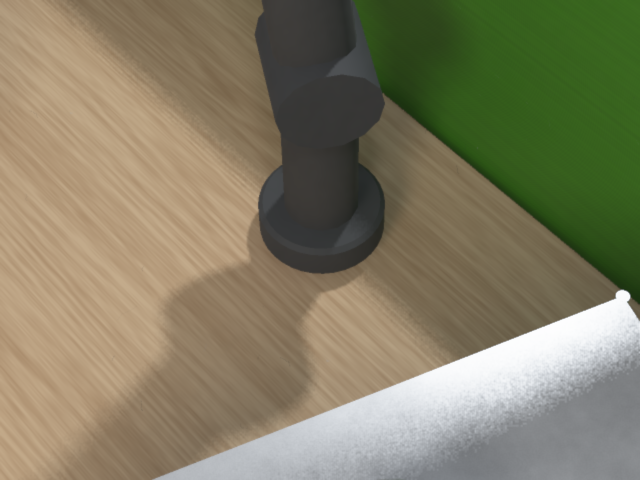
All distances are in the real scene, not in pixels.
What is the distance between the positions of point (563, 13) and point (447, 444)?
34.8 cm

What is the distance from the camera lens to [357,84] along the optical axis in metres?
1.04

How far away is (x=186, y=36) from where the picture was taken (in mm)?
1371

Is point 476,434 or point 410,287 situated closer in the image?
point 476,434

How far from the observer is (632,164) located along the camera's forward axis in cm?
110.3

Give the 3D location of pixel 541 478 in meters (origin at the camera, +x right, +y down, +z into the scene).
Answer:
(0.134, 0.145, 0.884)

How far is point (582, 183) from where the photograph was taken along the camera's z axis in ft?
3.84

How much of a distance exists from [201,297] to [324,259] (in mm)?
107

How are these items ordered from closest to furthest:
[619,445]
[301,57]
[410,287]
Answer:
[619,445]
[301,57]
[410,287]

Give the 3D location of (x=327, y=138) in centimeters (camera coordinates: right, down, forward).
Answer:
(0.6, -7.5, 107.9)

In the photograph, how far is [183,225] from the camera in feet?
4.08

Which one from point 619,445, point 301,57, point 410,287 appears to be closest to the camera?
point 619,445

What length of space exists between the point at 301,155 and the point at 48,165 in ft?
0.91

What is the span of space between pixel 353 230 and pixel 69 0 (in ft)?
1.32

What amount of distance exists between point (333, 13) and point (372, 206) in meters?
0.25

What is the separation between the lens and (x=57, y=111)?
51.97 inches

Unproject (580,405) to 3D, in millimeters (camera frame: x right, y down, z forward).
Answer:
(163, 104, 913)

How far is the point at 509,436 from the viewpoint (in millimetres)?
901

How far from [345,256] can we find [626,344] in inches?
12.48

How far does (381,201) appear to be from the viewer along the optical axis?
3.984 ft

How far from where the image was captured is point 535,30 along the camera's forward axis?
1101mm
